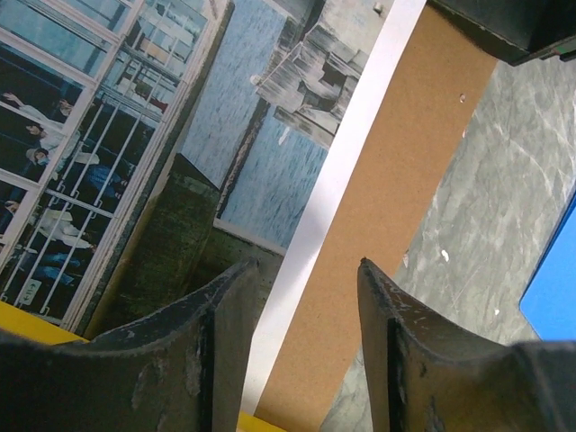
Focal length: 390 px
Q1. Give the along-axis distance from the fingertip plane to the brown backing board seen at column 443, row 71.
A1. 4.4 in

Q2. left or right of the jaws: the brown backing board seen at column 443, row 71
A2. Right

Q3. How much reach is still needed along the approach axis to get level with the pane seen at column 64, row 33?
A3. 1.4 in

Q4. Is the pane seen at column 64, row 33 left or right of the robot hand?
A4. Left

